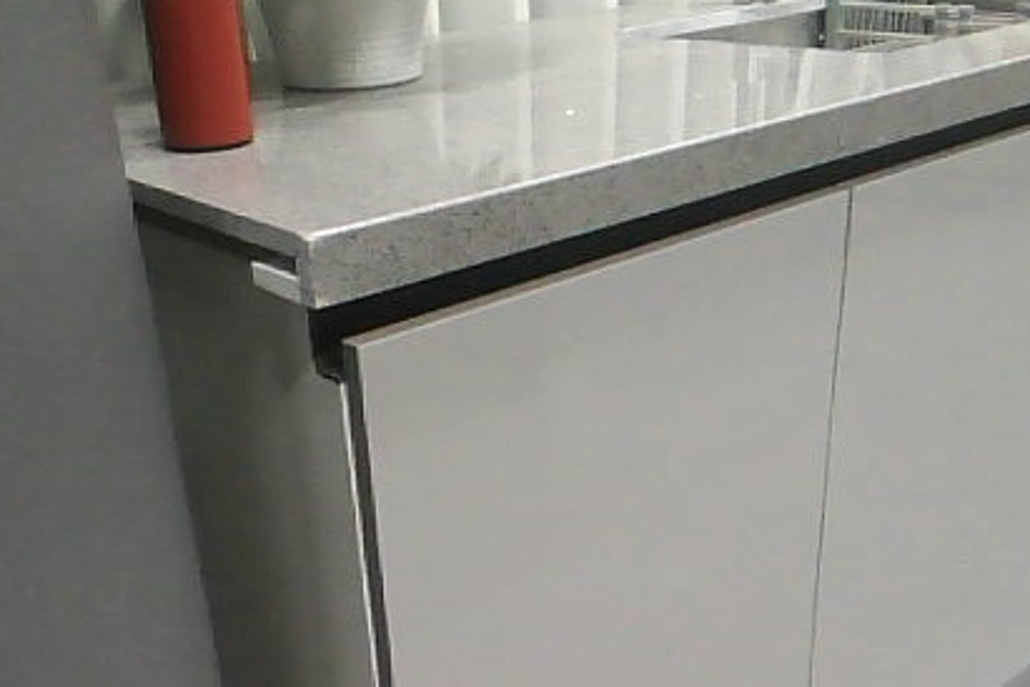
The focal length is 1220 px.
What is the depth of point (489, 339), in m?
0.783
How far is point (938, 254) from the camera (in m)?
1.084
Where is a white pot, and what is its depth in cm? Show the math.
Pixel: (347, 31)
Endpoints: (265, 25), (425, 14)
Size in the image = √((425 − 265)² + (25 − 14)²) = 160 px
Physical size ≈ 14.4 cm
Distance = focal length × physical size ÷ size in the image = 1220 × 14.4 ÷ 160 = 109.8 cm
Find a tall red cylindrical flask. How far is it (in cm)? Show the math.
Pixel: (211, 21)
Endpoints: (152, 50), (244, 37)
Size in the image = √((244 − 152)² + (50 − 37)²) = 93 px
Physical size ≈ 6.5 cm
Distance = focal length × physical size ÷ size in the image = 1220 × 6.5 ÷ 93 = 85.3 cm
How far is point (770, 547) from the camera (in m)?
1.073
